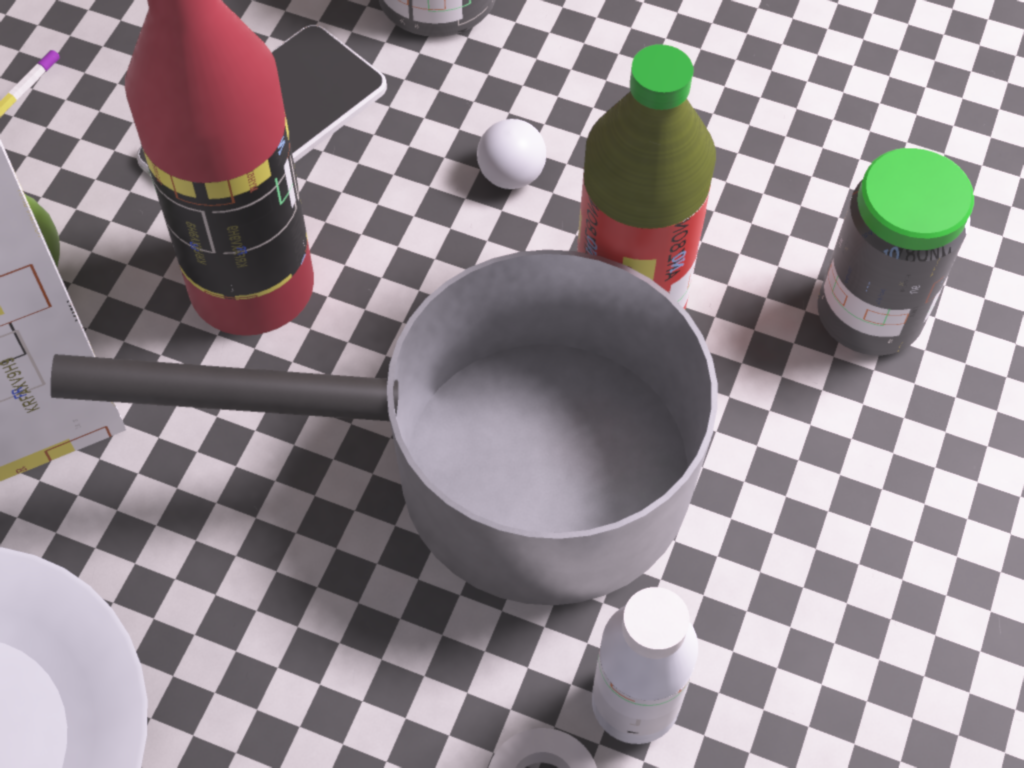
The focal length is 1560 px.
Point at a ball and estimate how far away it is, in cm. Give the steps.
Position in the image: (511, 154)
Opposite edges: (511, 119), (511, 188)
Size in pixels = 188 - 119 = 69 px
True size ≈ 4.2 cm
Depth = focal length × true size / size in pixels = 1560 × 4.2 / 69 = 95.0 cm
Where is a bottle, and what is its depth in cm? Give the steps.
Position in the image: (644, 666)
Opposite edges: (598, 656), (691, 674)
Size in pixels = √((691 - 598)² + (674 - 656)²) = 95 px
True size ≈ 4.5 cm
Depth = focal length × true size / size in pixels = 1560 × 4.5 / 95 = 73.9 cm
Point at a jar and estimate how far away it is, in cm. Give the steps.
Position in the image: (895, 250)
Opposite edges: (839, 232), (949, 270)
Size in pixels = √((949 - 839)² + (270 - 232)²) = 116 px
True size ≈ 6.2 cm
Depth = focal length × true size / size in pixels = 1560 × 6.2 / 116 = 83.4 cm
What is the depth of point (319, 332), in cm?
92.6
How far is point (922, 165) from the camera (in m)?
0.836
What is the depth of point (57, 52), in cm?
103.0
